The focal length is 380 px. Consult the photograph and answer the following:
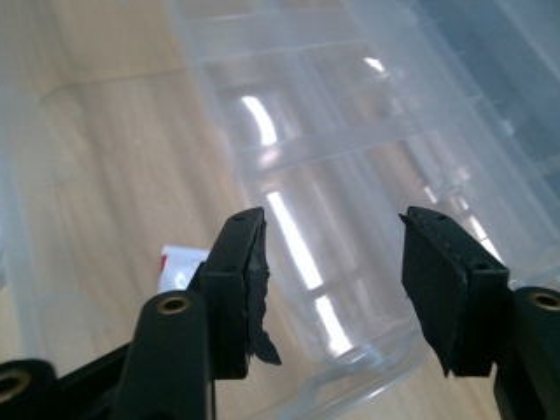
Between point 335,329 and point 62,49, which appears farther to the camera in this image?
point 62,49

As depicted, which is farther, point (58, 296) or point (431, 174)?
point (431, 174)

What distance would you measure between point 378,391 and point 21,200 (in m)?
0.300

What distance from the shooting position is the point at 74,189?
11.88 inches

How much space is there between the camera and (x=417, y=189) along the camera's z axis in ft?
1.082

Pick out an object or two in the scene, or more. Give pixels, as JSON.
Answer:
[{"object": "lid", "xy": [422, 132]}]

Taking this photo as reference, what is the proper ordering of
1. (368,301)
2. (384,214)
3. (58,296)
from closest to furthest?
1. (58,296)
2. (368,301)
3. (384,214)

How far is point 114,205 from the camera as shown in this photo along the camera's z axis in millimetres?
302

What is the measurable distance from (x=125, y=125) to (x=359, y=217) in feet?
0.707

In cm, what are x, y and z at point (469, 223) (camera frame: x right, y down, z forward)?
(16.6, 1.1, 32.1)

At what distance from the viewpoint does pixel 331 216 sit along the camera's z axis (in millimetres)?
318

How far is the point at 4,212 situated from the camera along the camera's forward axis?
19.1cm

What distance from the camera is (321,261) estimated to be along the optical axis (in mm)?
305

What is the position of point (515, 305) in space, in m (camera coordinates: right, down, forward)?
(0.042, 0.017, 0.065)

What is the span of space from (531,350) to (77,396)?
0.073 metres

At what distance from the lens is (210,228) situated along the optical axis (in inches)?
12.12

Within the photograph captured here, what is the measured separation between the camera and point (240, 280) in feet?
0.242

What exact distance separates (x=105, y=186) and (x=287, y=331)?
0.595 ft
